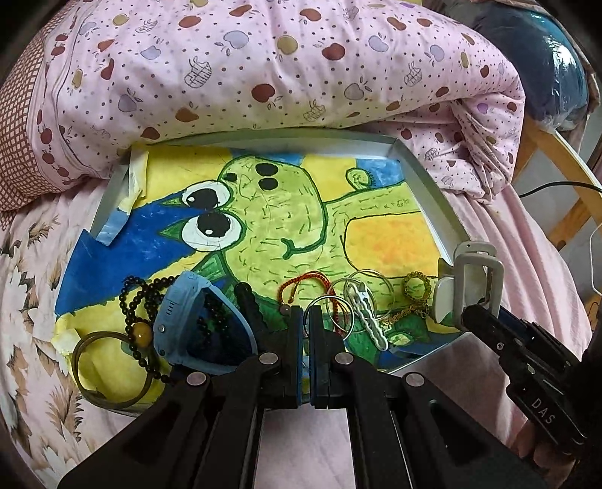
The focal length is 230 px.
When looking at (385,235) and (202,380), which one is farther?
(385,235)

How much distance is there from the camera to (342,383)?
0.229 feet

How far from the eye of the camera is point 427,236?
0.745ft

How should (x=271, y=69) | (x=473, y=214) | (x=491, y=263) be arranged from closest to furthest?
1. (x=491, y=263)
2. (x=271, y=69)
3. (x=473, y=214)

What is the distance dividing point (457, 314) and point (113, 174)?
0.328 metres

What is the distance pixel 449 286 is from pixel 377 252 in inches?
3.28

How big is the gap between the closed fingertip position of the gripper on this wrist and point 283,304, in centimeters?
3.8

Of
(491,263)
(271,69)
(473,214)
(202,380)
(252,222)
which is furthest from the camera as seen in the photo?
(473,214)

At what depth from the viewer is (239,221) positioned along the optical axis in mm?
199

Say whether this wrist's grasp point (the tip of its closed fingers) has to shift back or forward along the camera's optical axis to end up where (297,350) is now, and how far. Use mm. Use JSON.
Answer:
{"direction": "back", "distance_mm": 45}

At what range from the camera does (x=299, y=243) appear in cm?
19.6

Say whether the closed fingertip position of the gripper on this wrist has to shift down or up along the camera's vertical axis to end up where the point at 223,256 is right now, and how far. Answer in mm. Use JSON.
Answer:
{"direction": "up", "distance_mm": 33}

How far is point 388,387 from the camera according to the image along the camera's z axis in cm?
6.5

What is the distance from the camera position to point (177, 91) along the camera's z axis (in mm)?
123

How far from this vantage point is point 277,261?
7.23 inches

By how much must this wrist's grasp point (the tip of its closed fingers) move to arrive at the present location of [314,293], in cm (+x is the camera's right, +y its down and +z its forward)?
(1.0, -0.5, 4.4)

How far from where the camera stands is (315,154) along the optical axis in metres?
0.261

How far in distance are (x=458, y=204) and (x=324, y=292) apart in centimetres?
25.5

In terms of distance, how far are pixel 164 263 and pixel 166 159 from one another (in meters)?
0.119

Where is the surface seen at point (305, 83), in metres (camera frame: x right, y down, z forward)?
(0.003, -0.139, 0.151)

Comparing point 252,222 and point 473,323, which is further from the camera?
point 252,222

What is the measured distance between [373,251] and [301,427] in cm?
15.8

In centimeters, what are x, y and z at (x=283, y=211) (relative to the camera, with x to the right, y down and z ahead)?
(-1.8, -3.9, 21.2)

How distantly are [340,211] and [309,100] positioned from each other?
110mm

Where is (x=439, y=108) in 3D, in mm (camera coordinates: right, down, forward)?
(211, -223, 257)

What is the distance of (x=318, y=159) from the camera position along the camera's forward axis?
258mm

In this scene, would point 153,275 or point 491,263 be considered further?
point 153,275
